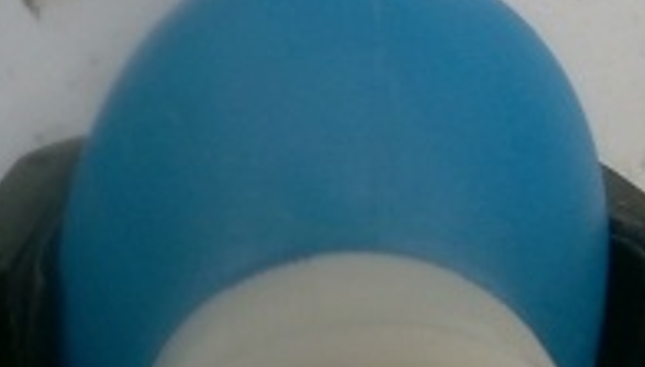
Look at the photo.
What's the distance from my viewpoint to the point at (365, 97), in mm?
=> 73 mm.
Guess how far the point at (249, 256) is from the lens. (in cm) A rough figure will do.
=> 7 cm.
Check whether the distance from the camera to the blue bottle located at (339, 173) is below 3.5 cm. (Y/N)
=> N.
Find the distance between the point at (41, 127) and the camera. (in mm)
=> 219 mm.
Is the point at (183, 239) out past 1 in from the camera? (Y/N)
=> Y.
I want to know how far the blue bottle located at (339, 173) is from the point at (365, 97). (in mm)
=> 8 mm.
